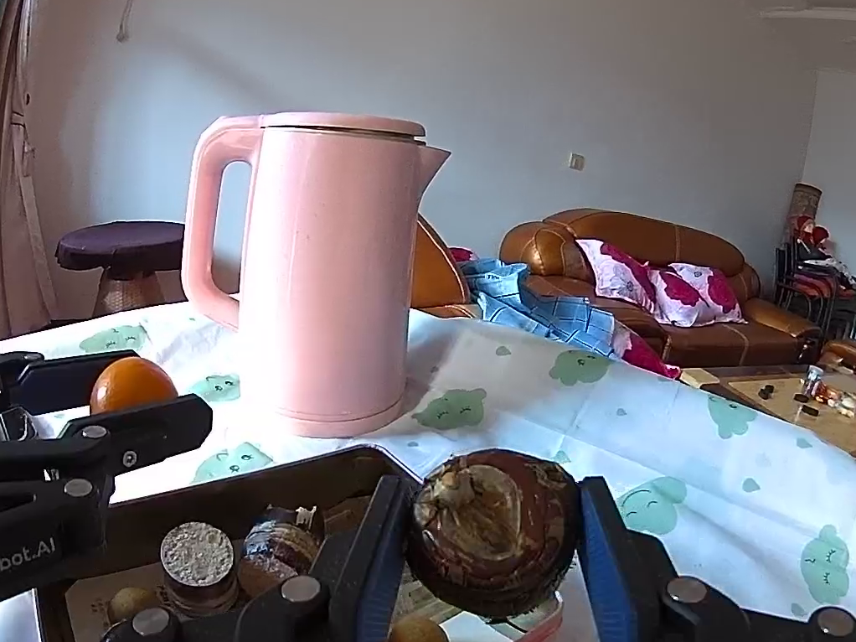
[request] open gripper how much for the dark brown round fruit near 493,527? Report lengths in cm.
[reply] It measures about 3.5 cm.
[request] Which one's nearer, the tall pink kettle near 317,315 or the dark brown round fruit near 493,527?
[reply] The dark brown round fruit sits closer.
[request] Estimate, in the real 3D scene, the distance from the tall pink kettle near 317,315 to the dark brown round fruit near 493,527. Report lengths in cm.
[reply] Close to 27.1 cm.
